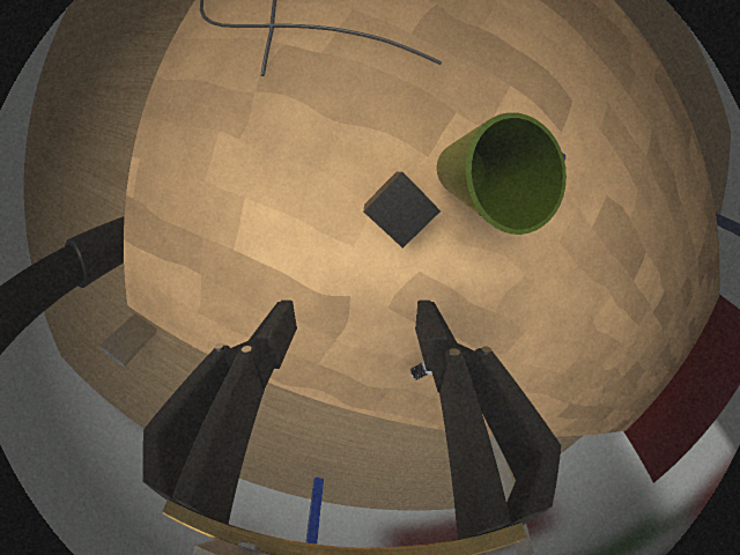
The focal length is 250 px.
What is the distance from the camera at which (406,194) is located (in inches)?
6.71

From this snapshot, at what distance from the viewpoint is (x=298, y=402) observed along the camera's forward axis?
171.9cm

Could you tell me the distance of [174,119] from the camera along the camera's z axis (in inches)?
6.58

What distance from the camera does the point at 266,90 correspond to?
0.546ft

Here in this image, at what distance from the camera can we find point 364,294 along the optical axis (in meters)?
0.249

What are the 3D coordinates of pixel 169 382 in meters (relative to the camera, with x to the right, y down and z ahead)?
(-1.923, 1.003, 1.735)

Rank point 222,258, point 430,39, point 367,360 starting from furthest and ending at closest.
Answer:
point 367,360, point 222,258, point 430,39

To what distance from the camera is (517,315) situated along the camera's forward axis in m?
0.262

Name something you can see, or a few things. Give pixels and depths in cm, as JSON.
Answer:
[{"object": "cup", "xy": [507, 172], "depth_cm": 16.4}, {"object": "cube", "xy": [400, 208], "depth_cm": 17.5}]

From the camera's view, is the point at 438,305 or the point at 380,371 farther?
the point at 380,371

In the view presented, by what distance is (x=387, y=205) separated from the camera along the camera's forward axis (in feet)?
0.570

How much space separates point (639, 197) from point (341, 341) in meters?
0.453

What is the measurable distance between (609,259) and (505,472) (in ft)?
4.600

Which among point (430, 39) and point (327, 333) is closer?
point (430, 39)

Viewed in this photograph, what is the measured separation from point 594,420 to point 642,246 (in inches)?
21.17

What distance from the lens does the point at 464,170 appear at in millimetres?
114

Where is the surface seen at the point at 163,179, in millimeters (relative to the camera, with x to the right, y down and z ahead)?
(-222, -105, 193)

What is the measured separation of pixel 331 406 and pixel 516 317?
1794 millimetres
